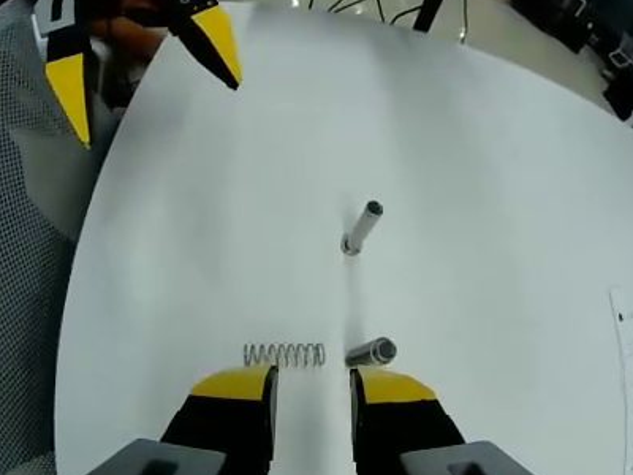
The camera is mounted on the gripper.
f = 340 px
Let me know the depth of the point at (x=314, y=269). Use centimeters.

24.7

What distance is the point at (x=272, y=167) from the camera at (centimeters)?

28.2

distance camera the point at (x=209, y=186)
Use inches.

10.3

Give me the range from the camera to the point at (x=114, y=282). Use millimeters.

211

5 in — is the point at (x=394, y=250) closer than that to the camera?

nope

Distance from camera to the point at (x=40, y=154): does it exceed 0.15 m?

yep

